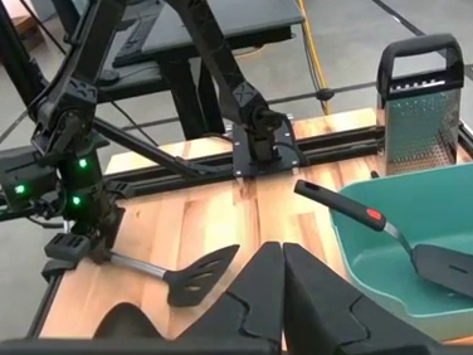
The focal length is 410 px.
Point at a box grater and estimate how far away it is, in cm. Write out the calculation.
Location: (418, 97)
Opposite edges: (378, 105), (460, 103)
Size in the image = √((460 − 378)² + (105 − 103)²) = 82 px
True size ≈ 11.9 cm
Distance = focal length × true size / size in the image = 410 × 11.9 / 82 = 59.5 cm
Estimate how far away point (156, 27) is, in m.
1.29
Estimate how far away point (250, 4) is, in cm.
128.8
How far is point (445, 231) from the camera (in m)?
0.57
